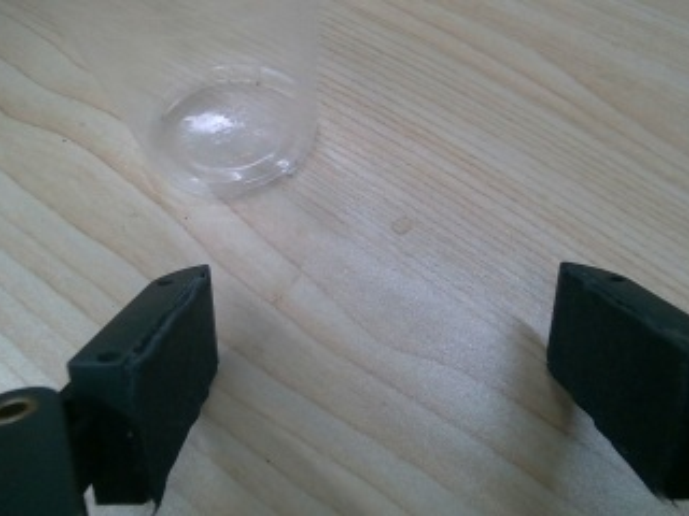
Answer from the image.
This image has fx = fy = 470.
Input: From the camera, how far is the spot at pixel column 679, row 145? In millimeters, please. Just the number.
Output: 136
Input: From the camera, how far is the spot at pixel column 571, row 269? In millimeters, please. Just the number.
Output: 84
Input: From the camera, how far is the spot at pixel column 489, row 282? In millimeters, please. Just the number.
Output: 113
Input: From the camera, how far is the spot at pixel column 586, row 330? In millimeters, please. Just the number.
Output: 78
Input: From the camera, how far is the spot at pixel column 212, row 441? In millimeters, please. Just the number.
Output: 94
